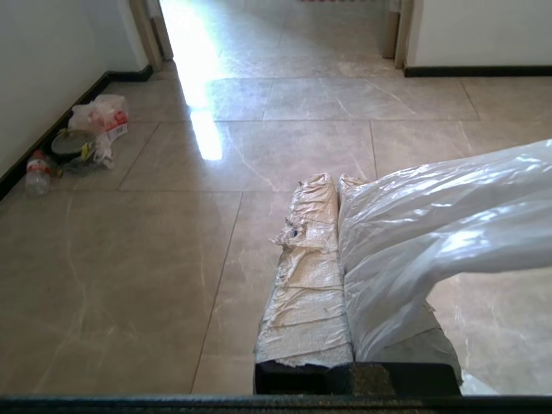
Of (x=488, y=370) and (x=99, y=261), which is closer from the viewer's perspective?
(x=488, y=370)

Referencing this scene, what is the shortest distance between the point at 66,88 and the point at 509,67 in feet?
5.959

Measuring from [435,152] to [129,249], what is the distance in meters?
0.978

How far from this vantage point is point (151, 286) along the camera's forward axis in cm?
91.8

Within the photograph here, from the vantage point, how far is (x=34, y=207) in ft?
3.872

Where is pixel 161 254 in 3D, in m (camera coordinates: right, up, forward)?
(-0.296, -0.123, 0.987)

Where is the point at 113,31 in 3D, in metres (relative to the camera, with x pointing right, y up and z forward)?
(-0.693, 0.750, 1.641)

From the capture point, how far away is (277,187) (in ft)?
3.734

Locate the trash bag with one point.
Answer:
(509, 218)

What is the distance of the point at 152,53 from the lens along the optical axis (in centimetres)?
178.4

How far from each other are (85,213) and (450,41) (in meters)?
1.496

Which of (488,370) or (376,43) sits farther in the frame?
(376,43)

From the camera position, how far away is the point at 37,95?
4.483 ft

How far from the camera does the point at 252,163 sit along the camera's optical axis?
123.8cm

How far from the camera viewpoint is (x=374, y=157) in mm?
1202

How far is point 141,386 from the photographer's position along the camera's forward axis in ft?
2.442

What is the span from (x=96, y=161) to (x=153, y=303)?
62.6 cm

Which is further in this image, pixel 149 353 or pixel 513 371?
pixel 149 353
